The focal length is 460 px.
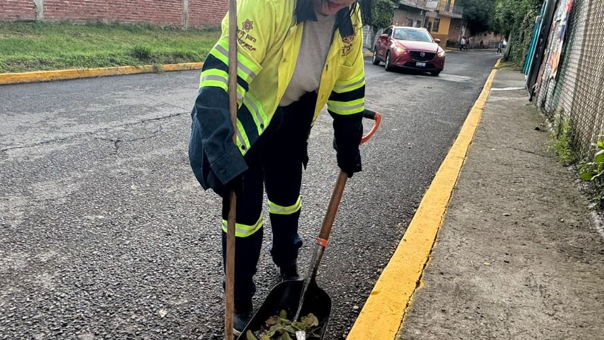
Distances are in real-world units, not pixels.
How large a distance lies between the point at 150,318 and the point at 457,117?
6436 millimetres

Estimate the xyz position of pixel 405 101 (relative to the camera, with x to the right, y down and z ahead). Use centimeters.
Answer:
(184, -125, 845)

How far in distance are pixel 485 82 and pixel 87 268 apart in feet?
42.8

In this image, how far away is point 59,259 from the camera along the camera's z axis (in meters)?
2.31

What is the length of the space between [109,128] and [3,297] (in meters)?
3.04

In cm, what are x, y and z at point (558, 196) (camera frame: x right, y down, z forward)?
(195, 20, 371)

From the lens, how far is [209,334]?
194 cm

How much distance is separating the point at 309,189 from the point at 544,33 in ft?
29.6

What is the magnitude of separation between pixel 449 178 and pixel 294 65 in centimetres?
262

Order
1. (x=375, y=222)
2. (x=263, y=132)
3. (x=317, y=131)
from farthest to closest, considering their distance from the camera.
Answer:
(x=317, y=131) > (x=375, y=222) > (x=263, y=132)

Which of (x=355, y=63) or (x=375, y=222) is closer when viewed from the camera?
(x=355, y=63)

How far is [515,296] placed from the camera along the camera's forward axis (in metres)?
2.29

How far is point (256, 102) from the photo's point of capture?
1703 mm

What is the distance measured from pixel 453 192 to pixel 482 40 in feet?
179

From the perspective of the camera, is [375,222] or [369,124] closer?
[375,222]

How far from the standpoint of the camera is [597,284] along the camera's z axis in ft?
8.04

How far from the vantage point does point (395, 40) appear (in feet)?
45.2

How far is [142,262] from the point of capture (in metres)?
2.38

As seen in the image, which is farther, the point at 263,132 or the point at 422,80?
the point at 422,80

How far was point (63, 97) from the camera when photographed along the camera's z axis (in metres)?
6.06

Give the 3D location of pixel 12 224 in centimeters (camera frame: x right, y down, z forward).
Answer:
(-172, 32, 260)

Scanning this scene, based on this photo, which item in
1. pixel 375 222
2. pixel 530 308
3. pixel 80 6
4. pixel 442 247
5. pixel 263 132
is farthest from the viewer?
pixel 80 6

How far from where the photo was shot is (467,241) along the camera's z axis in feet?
9.17
